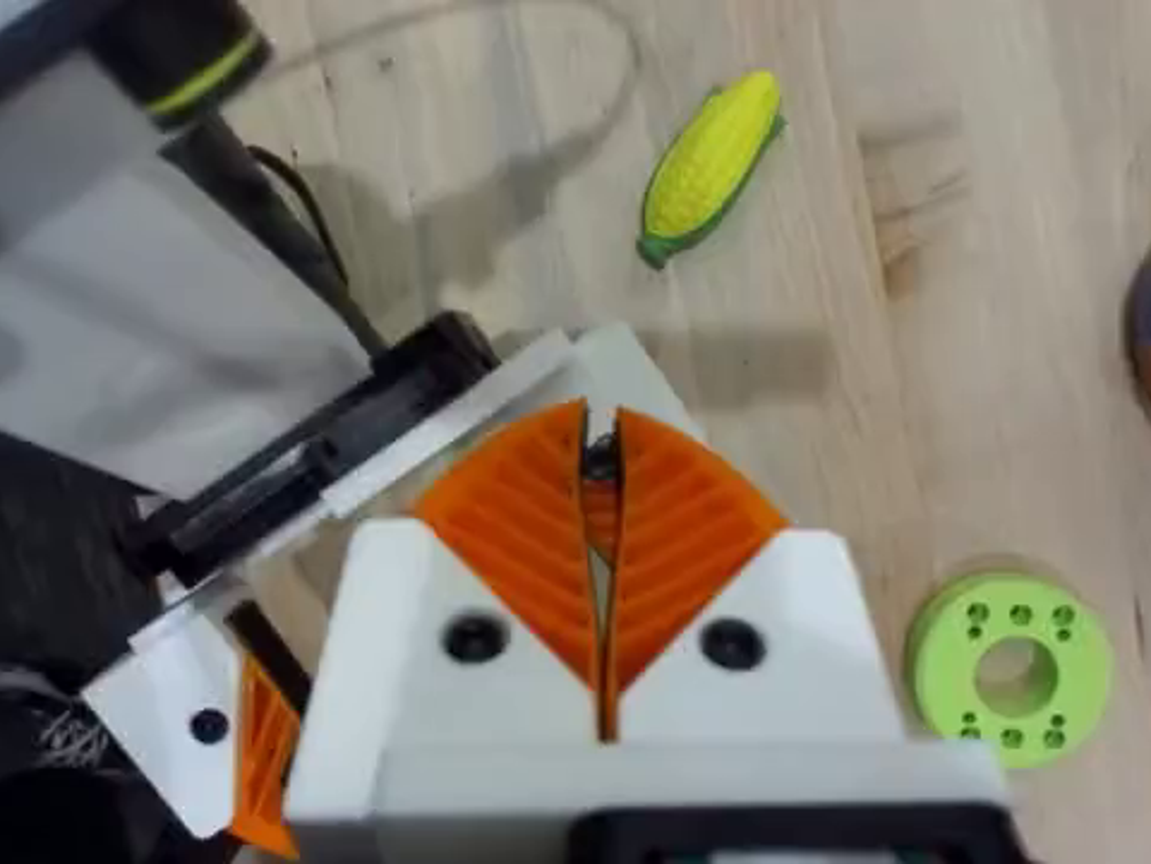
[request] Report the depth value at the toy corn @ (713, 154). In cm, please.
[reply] Maybe 36.2 cm.
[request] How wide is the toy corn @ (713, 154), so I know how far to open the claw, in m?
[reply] 0.036 m, roughly.
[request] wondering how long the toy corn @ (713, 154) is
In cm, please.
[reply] Roughly 9.3 cm at its longest.
